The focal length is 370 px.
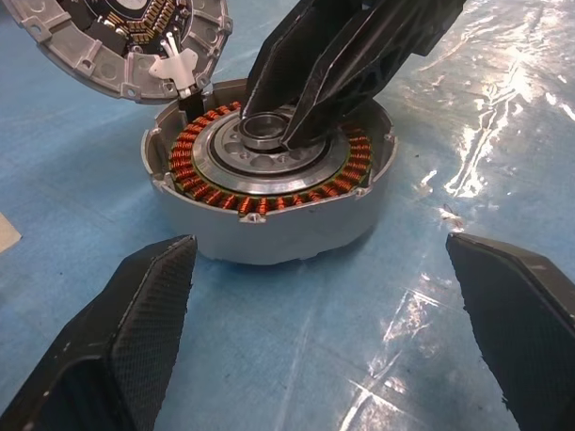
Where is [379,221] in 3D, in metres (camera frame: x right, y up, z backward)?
(0.039, -0.003, -0.155)

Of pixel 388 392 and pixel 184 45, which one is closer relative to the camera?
pixel 388 392

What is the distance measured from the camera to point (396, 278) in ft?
0.44

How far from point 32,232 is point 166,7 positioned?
11.1cm

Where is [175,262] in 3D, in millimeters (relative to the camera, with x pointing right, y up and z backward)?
(-27, -11, -89)

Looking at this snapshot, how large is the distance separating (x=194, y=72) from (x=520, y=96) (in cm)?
20.2

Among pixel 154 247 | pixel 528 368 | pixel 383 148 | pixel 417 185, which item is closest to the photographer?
pixel 528 368

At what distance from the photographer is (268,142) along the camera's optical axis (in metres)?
0.13

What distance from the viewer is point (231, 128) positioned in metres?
0.15

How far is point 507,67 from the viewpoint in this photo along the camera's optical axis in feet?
0.86

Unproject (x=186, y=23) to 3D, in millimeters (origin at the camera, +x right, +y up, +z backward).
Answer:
(-45, 85, -161)

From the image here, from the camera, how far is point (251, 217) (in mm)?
109

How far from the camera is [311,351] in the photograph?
0.12m

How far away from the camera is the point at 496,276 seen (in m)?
0.08

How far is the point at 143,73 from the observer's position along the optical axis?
145 mm

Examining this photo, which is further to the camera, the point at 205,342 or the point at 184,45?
the point at 184,45

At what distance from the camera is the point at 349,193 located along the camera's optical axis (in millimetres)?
112

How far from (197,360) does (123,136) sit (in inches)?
5.37

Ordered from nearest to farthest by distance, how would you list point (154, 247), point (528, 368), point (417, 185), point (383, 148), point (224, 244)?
point (528, 368)
point (154, 247)
point (224, 244)
point (383, 148)
point (417, 185)

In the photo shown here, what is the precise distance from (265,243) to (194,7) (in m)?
0.12

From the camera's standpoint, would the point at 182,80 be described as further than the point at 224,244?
Yes

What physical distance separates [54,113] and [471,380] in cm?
24.9

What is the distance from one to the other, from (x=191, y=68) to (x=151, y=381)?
5.07 inches
